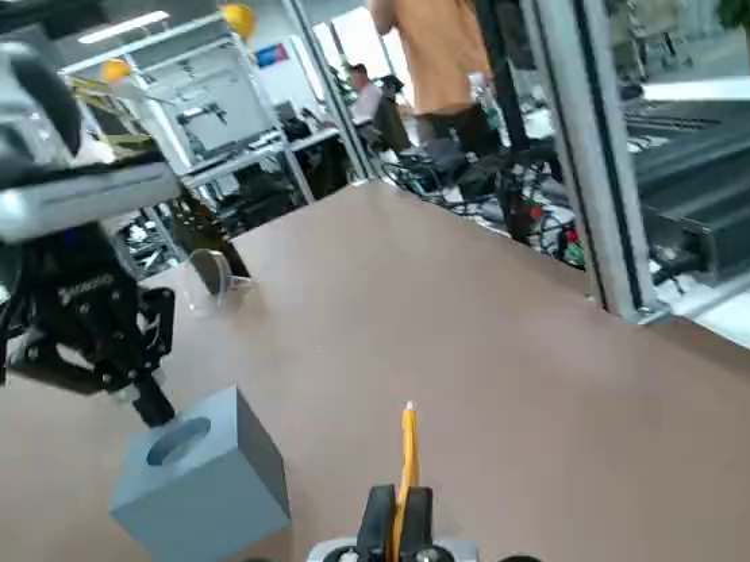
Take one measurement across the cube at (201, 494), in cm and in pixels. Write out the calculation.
Real span: about 10.7 cm
Edge pixels: (163, 427), (235, 552)
Span in pixels = sqrt((235 - 163)^2 + (552 - 427)^2) = 144 px
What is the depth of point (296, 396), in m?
0.548
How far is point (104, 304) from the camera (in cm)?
38.3
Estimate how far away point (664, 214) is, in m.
0.504
